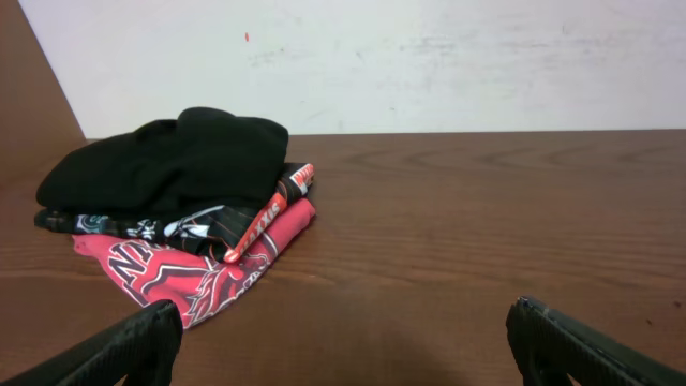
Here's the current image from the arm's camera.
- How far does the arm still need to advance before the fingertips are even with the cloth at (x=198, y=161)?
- around 9.1 inches
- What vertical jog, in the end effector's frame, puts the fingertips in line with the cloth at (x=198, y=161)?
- 1.7 inches down
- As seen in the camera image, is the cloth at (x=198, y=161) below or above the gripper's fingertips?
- above
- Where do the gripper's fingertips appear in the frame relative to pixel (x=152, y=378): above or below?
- above
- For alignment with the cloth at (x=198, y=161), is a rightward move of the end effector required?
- no
